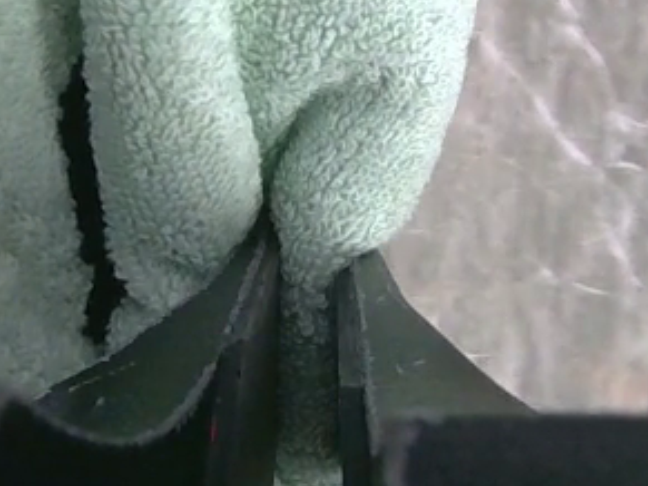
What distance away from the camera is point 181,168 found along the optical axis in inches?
4.54

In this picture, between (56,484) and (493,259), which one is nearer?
(56,484)

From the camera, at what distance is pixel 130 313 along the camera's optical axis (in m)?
0.13

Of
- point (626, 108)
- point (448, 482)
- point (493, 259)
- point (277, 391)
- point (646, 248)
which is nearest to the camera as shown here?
point (448, 482)

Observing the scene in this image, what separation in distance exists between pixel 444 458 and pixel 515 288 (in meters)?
0.21

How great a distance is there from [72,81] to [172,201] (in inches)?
0.83

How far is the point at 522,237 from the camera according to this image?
0.786 feet

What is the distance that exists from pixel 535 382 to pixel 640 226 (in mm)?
74

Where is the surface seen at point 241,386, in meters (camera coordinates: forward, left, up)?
(0.086, 0.008, -0.014)

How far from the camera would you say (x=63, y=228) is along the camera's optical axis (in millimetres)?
121

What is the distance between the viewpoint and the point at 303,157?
0.12 m

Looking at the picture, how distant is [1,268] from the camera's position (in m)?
0.12

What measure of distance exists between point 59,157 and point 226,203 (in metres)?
0.02

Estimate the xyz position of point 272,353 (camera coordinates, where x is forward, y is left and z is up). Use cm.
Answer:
(9.8, 0.6, -1.2)

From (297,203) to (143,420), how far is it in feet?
0.18

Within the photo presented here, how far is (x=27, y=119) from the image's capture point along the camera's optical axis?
113 millimetres

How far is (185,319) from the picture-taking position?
0.10 meters

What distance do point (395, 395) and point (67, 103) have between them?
0.209 feet

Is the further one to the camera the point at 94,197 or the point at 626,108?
the point at 626,108

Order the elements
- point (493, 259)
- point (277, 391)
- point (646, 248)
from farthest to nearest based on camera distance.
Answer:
point (646, 248) > point (493, 259) > point (277, 391)

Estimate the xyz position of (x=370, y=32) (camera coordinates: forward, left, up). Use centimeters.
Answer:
(11.9, -0.7, 2.9)

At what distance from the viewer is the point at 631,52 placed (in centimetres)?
26.8

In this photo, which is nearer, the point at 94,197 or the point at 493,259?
the point at 94,197
